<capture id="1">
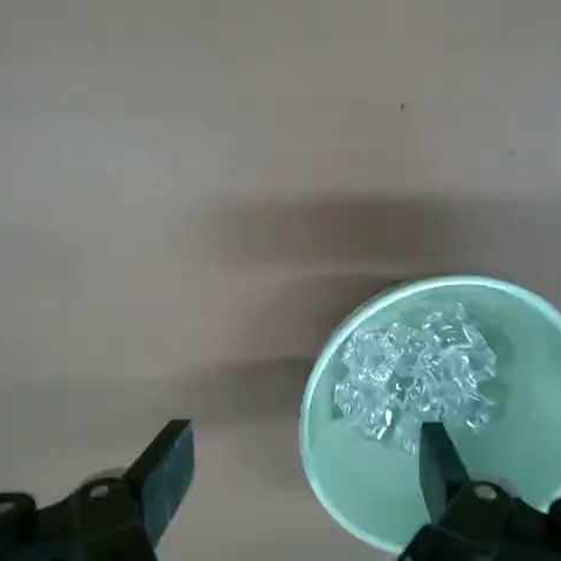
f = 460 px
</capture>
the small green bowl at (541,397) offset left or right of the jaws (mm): right 102
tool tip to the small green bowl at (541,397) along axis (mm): 48
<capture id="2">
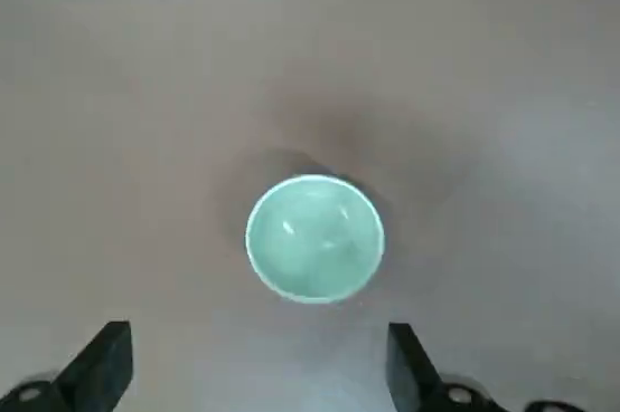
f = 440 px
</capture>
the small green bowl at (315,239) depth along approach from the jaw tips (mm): 263
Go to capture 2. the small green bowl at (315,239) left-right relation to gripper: right
